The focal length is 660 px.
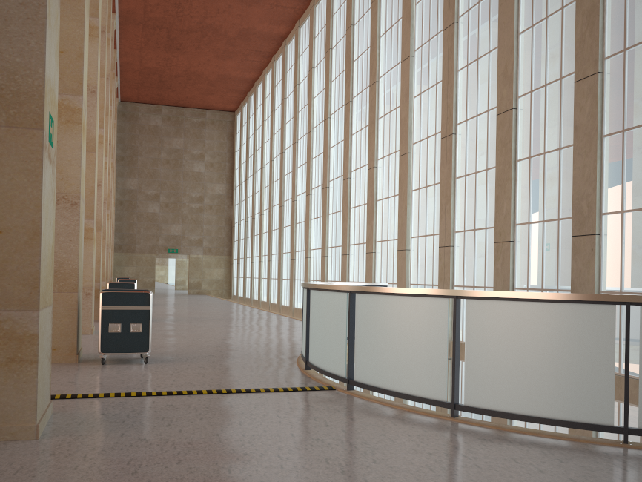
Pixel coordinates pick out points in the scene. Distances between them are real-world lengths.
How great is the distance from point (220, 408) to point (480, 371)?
368 centimetres

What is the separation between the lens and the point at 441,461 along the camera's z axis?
22.2ft

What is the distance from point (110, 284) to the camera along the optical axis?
25.3 metres

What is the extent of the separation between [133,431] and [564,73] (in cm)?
1279

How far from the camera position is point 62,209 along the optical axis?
543 inches

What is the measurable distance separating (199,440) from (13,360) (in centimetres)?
226

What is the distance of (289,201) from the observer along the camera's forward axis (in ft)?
136

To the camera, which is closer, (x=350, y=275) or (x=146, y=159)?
(x=350, y=275)

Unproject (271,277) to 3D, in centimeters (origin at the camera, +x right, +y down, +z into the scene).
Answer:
(-343, 256, 4561)

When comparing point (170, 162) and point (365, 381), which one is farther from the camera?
point (170, 162)

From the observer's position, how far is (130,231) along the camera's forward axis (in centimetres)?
5970

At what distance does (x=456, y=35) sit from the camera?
20740 mm

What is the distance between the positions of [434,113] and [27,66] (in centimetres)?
1644

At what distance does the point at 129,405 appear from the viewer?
9344mm

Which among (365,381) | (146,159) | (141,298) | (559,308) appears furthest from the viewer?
(146,159)

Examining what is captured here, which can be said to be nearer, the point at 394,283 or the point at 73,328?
the point at 73,328

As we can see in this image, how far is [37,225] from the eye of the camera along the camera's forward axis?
24.7 feet

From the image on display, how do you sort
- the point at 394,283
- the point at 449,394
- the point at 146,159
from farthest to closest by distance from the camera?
the point at 146,159
the point at 394,283
the point at 449,394

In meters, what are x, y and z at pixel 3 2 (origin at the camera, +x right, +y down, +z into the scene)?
(-3.57, -2.67, 7.54)

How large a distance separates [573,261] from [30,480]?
12.3 meters

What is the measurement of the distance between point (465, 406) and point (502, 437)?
2.98 ft

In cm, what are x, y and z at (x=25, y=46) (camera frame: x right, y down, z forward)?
(-335, -220, 759)

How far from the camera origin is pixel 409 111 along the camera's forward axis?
2387 cm
